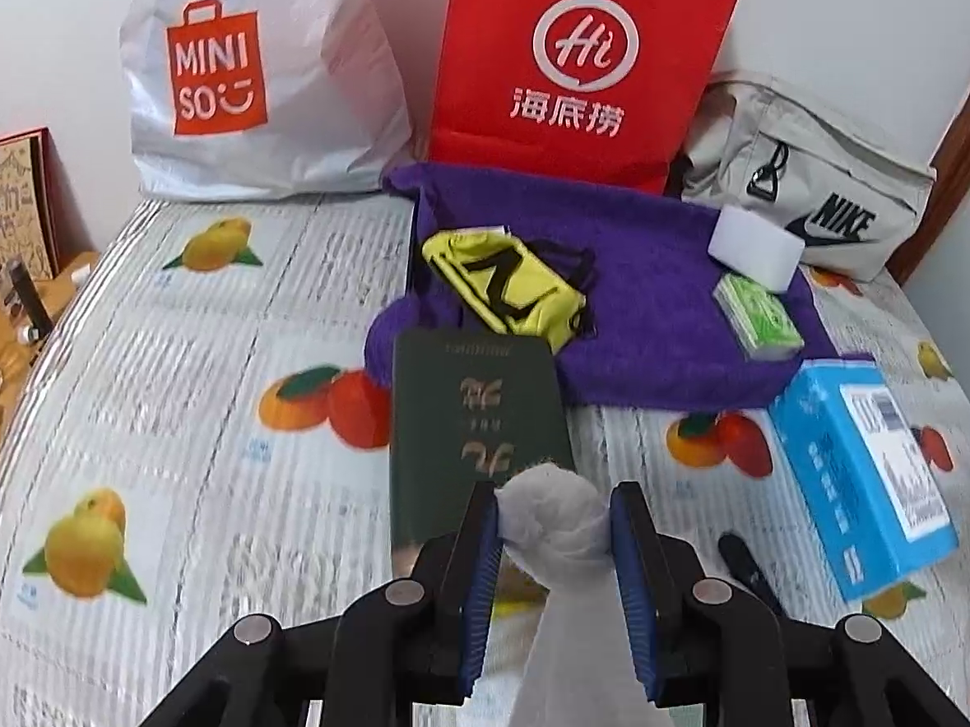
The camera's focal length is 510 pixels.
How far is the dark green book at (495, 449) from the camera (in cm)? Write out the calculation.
Physical size ≈ 7.6 cm
Edges: (391, 449), (570, 449)
Size in the image = 570 - 391 = 179 px
Depth = focal length * physical size / size in the image = 510 * 7.6 / 179 = 21.7 cm
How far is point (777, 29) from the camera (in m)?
0.439
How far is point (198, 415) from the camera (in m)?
0.234
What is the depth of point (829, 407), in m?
0.288
